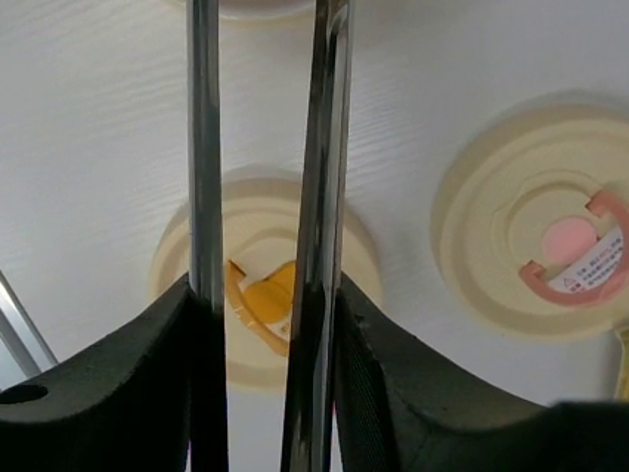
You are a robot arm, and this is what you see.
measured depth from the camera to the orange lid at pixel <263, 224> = 0.269 meters.
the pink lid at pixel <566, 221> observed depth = 0.266 meters.
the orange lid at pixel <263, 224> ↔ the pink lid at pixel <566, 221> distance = 0.136 meters.
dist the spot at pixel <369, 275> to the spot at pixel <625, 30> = 0.153 meters.
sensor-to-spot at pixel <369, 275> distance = 0.280 meters.
